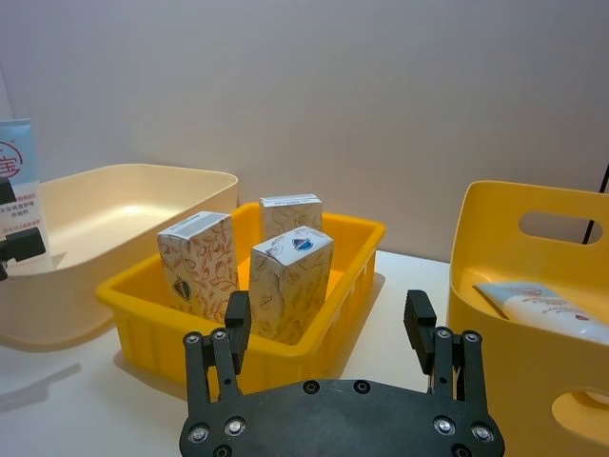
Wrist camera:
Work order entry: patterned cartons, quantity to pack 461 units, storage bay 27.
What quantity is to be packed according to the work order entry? The quantity to be packed is 461 units.
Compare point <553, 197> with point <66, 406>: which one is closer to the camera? point <66, 406>
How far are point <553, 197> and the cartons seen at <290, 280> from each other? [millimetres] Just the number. 312
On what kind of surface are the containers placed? The containers are placed on a plain white surface.
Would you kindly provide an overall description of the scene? Three patterned cartons stand in a yellow bin at the centre, with a cream-coloured bin to the left and a taller yellow basket with cut-out handles to the right. A white tube lies in the basket on the right, while a blue and white tube is visible at the left edge near a dark gripper part. The black two-fingered gripper is open in the foreground.
